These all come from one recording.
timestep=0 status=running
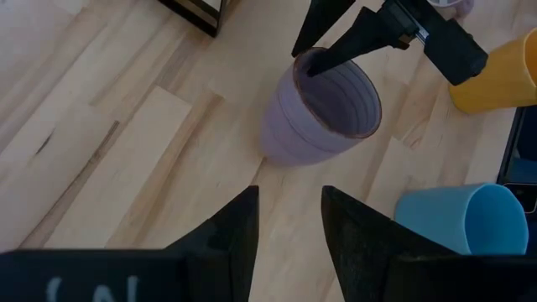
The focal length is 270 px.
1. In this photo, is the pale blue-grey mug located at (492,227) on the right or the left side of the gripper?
Right.
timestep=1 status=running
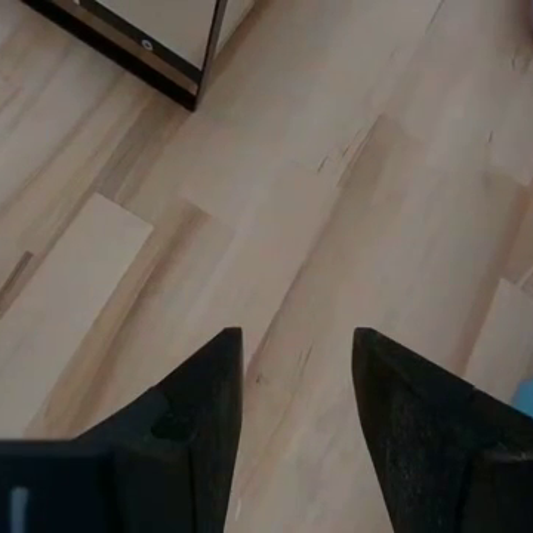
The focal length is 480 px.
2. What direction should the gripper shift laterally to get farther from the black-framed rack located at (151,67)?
Right.
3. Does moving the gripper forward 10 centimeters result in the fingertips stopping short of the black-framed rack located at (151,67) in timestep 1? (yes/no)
Yes.
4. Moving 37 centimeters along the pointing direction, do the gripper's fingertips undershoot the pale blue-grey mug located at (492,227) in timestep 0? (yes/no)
No.
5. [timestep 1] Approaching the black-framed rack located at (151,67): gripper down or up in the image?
Up.
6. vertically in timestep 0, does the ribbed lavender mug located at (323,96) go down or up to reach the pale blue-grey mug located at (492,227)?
Down.
